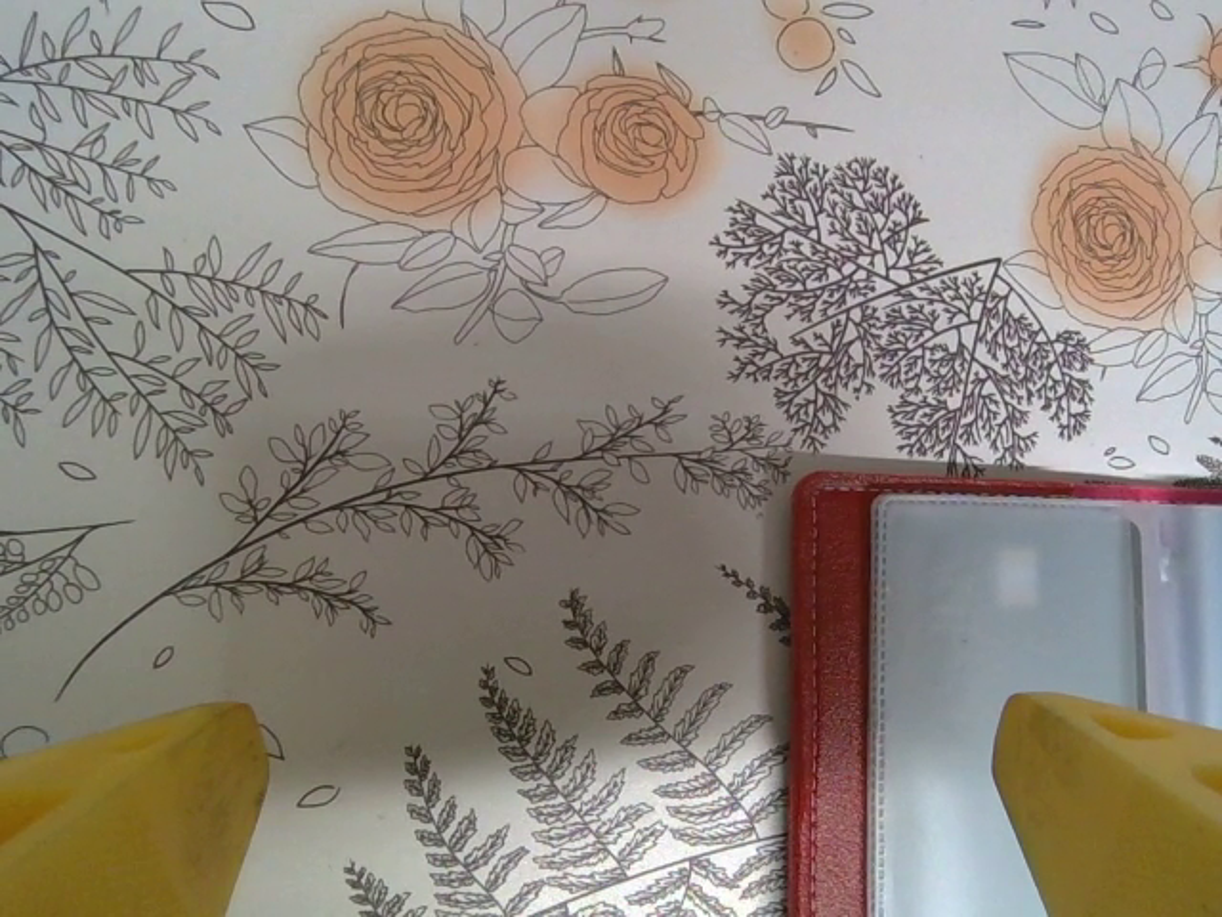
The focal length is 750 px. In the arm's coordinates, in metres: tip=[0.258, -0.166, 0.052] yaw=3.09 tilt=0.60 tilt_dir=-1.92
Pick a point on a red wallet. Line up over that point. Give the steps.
Red wallet: pixel (831, 707)
Where the gripper would land: (586, 678)
Error right in the picture ≈ 0.043 m
Error up in the picture ≈ -0.006 m
Picture right, in the arm's axes = (cos(yaw), sin(yaw)) = (cos(3.09), sin(3.09)) = (-0.999, 0.052)
Picture up, in the arm's axes = (-sin(yaw), cos(yaw)) = (-0.052, -0.999)
Move = error right × picture right + error up × picture up = 0.043 × (-0.999, 0.052) + (-0.006) × (-0.052, -0.999) = (-0.043, 0.008) m
New position = tip + move = (0.258, -0.166) + (-0.043, 0.008) = (0.215, -0.158) m
Distance to move = √((-0.043)² + 0.008²) = 0.044 m
Lined up already (within 0.02 m)? 0.044 ≥ 0.02, so no
